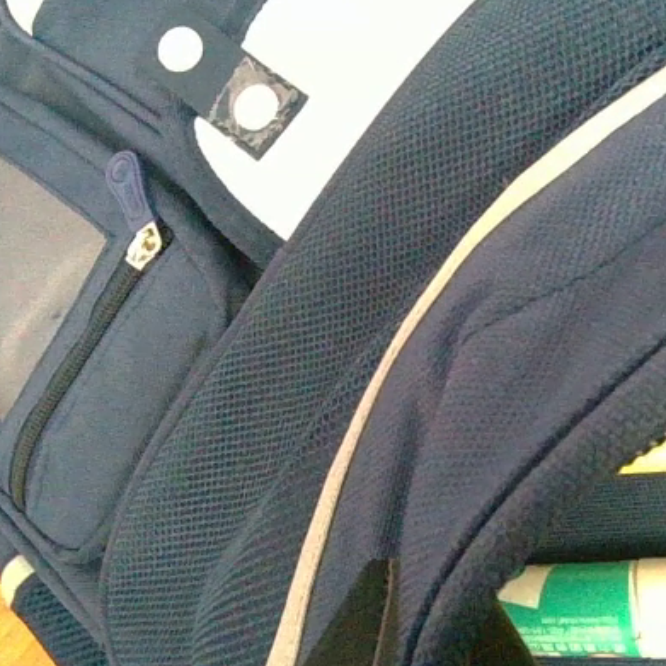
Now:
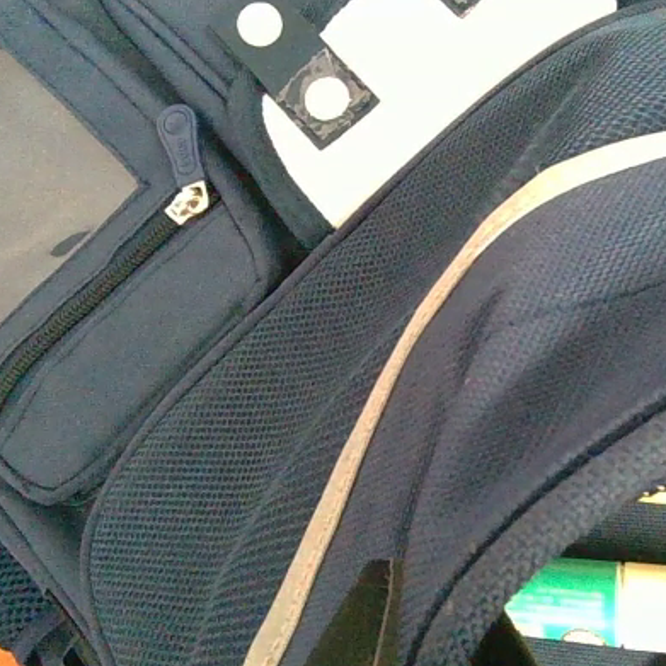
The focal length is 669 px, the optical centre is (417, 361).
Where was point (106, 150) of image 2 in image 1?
[73, 214]
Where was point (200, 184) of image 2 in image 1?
[151, 226]
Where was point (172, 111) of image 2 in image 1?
[117, 159]
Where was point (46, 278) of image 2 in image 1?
[44, 350]
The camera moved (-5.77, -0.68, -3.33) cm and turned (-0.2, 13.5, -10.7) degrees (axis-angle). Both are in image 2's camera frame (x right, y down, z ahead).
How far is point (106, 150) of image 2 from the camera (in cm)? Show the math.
Match in image 1: (73, 214)
Lens distortion: small
With the camera's turn undone = (73, 214) rotated by (0.2, -13.5, 10.7) degrees = (-116, 99)
Parallax in x = -116 − 106 = -222 px
Pixels from centre = -116 − 417 = -533 px
Depth = (focal length × move right − pixels from centre × move ahead) / parallax = (669 × (-5.77) − (-533) × (-3.33)) / (-222) = (-3860.13 − 1774.89) / (-222) = -5635.02 / (-222) = 25.4 cm
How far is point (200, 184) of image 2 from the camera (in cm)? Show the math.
Match in image 1: (151, 226)
Lens distortion: small
With the camera's turn undone = (151, 226) rotated by (0.2, -13.5, 10.7) degrees = (-18, 137)
Parallax in x = -18 − 200 = -218 px
Pixels from centre = -18 − 417 = -435 px
Depth = (focal length × move right − pixels from centre × move ahead) / parallax = (669 × (-5.77) − (-435) × (-3.33)) / (-218) = (-3860.13 − 1448.55) / (-218) = -5308.68 / (-218) = 24.4 cm
